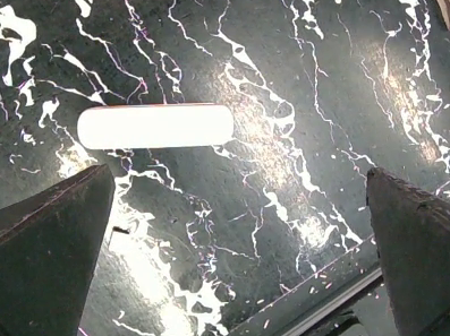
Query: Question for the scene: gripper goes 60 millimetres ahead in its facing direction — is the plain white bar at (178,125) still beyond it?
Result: Yes.
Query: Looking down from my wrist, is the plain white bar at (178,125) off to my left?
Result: Yes.
